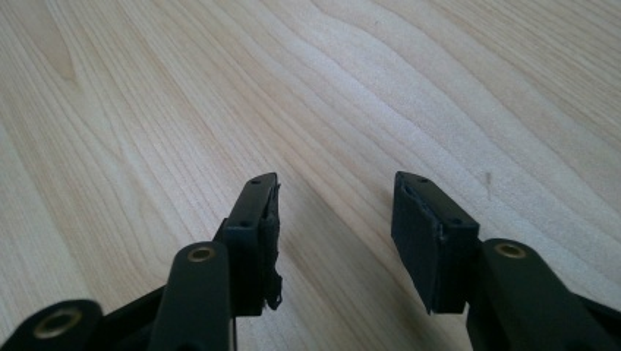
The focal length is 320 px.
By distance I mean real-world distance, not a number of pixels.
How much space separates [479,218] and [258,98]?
9.5 cm

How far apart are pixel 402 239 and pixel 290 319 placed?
4.9cm

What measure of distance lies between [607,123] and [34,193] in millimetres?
224

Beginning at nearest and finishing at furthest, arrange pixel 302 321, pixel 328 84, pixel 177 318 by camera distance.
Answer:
pixel 177 318 → pixel 302 321 → pixel 328 84

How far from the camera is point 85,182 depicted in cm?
13.4

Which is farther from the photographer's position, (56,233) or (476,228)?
(56,233)

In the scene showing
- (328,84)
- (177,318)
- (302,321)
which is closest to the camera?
(177,318)

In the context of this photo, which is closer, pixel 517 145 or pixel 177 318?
pixel 177 318

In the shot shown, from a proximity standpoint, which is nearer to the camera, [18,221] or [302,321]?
[302,321]

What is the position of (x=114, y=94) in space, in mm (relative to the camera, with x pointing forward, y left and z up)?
(143, 88, 37)

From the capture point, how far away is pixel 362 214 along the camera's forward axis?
0.114 metres

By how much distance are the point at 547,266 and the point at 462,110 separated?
0.233 ft

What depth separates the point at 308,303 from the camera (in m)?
0.109

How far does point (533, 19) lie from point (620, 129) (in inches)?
1.98

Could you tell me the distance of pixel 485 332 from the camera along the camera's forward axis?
63mm

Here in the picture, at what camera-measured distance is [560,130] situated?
0.360ft

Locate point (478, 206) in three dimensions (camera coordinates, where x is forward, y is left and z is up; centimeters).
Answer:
(10.8, -5.7, -1.1)

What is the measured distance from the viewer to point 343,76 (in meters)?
0.128

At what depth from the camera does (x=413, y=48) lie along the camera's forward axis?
126 millimetres

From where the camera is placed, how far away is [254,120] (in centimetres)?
13.0

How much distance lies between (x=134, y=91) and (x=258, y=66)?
0.058 m

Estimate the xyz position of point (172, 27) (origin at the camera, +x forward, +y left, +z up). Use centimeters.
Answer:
(14.8, 6.5, 7.0)

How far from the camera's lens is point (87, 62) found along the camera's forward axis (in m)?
0.151
